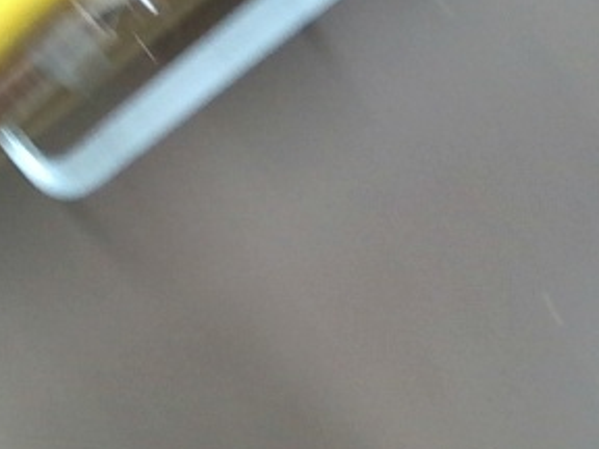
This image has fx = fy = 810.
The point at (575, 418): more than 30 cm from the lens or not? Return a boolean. true
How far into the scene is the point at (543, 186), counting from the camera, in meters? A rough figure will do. About 0.46 m.
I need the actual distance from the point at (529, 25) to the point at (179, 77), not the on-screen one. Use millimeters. I'd say 225 mm.
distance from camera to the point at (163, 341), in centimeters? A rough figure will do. Maybe 48 cm.
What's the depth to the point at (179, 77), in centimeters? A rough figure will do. Close to 31 cm.
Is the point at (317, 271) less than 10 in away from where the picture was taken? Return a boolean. false
